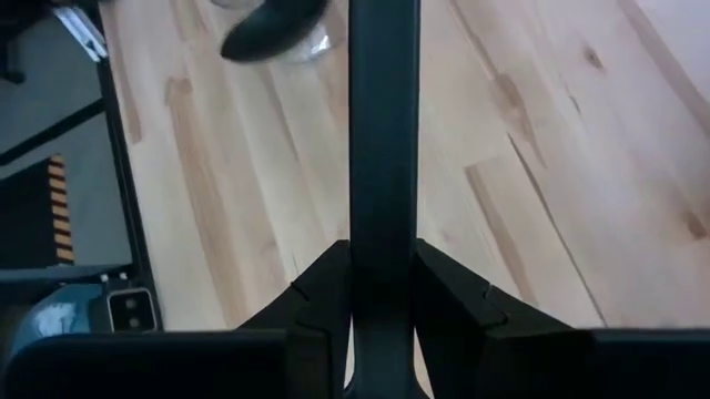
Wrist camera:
The spot at (323, 223) has a depth from the camera of 32.5 centimetres.
Between the spot at (627, 108) and the spot at (301, 277), the one that comes first in depth is the spot at (301, 277).
From where the picture was taken, the spot at (161, 310) is about 35.5 centimetres away.
The depth of the spot at (104, 22) is 44.6 centimetres.
The spot at (523, 20) lies at a distance from the spot at (627, 108) of about 11.0 centimetres.
The z-distance from the camera to the spot at (627, 60) is 27.8 centimetres.
The range from the camera to the spot at (523, 20) is 30.6 centimetres.
